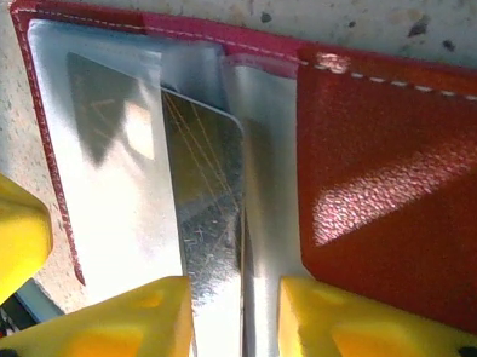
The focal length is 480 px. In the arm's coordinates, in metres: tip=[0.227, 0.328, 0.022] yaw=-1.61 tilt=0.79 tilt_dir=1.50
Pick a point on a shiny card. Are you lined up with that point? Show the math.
Shiny card: pixel (201, 180)
Where the gripper would land if lowered vertically: (242, 292)
Offset right in the picture ≈ -0.010 m
Offset up in the picture ≈ 0.023 m
Picture right, in the arm's axes = (cos(yaw), sin(yaw)) = (cos(-1.61), sin(-1.61)) = (-0.039, -0.999)
Picture up, in the arm's axes = (-sin(yaw), cos(yaw)) = (0.999, -0.039)
Move = offset right · picture right + offset up · picture up = -0.010 · (-0.039, -0.999) + 0.023 · (0.999, -0.039) = (0.023, 0.009) m
Target = tip + move = (0.227, 0.328) + (0.023, 0.009) = (0.250, 0.337) m
Distance to move = √(0.023² + 0.009²) = 0.025 m
Lined up (within 0.02 m)? 0.025 ≥ 0.02, so no
